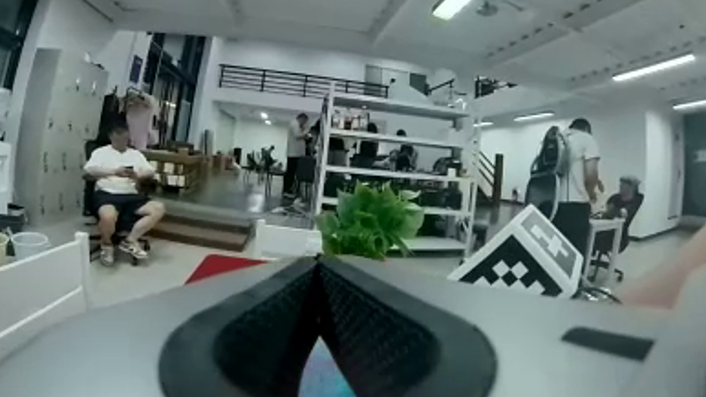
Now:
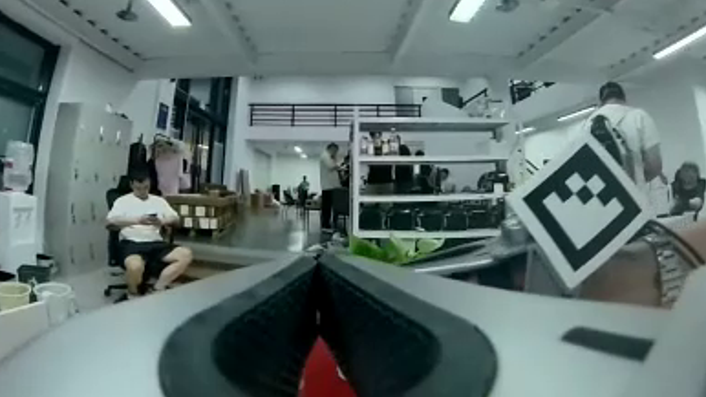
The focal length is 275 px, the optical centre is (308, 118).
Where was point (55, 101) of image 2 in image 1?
[33, 46]
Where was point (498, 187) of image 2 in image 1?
[451, 172]
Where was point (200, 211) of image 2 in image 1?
[168, 168]
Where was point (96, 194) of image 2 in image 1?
[69, 144]
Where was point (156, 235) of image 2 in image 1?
[131, 187]
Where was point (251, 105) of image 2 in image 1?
[222, 66]
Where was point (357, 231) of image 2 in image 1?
[320, 198]
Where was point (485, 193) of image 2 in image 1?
[439, 175]
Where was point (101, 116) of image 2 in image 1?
[79, 64]
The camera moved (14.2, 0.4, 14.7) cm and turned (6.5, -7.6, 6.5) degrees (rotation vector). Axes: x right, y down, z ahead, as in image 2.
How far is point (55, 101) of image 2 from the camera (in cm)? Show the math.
Match in image 1: (33, 46)
Lens distortion: too large to triangulate
Depth: about 247.7 cm
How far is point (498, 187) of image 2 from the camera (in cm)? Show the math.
Match in image 1: (451, 172)
Lens distortion: too large to triangulate
Depth: about 266.4 cm
